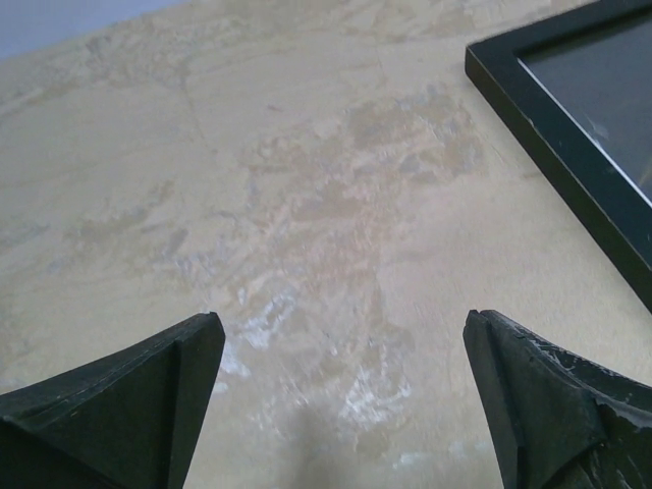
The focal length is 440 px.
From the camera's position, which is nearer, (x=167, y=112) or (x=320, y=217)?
(x=320, y=217)

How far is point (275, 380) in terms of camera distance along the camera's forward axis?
0.652 feet

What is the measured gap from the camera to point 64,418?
2.97 inches

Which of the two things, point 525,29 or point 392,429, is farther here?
point 525,29

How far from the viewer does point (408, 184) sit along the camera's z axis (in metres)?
0.241

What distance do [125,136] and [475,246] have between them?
0.252m

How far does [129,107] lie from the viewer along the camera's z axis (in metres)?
0.340

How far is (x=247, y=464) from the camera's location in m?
0.182

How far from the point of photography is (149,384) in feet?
0.338

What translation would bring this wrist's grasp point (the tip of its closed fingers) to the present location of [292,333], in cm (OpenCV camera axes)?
(-2.2, 1.6, 6.1)

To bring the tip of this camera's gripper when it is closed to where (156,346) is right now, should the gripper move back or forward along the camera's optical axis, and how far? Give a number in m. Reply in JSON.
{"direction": "back", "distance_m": 0.037}

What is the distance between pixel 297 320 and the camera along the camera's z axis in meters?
0.212

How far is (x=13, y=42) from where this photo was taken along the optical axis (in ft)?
1.436

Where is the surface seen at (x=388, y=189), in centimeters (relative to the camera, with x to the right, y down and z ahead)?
(3.5, -3.0, 24.3)

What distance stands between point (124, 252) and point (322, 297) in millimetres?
124

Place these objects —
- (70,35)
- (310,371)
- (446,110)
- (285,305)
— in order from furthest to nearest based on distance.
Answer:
(70,35)
(446,110)
(285,305)
(310,371)

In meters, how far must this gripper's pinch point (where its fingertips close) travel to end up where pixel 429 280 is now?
0.073

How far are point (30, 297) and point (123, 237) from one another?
0.191 feet

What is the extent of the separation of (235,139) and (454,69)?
0.152 meters

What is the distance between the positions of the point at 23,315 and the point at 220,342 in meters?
0.163

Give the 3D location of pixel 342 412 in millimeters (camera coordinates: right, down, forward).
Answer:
(7, 71, 184)

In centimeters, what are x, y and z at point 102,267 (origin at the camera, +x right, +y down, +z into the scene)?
(-12.6, 1.3, 25.9)

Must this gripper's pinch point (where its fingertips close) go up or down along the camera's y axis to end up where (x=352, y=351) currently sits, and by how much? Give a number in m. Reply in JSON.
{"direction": "down", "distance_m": 0.022}

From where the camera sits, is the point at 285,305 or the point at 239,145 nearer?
the point at 285,305

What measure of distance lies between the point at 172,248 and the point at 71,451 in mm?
185

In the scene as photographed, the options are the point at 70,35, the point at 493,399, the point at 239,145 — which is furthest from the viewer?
the point at 70,35

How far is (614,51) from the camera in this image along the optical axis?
0.250 metres
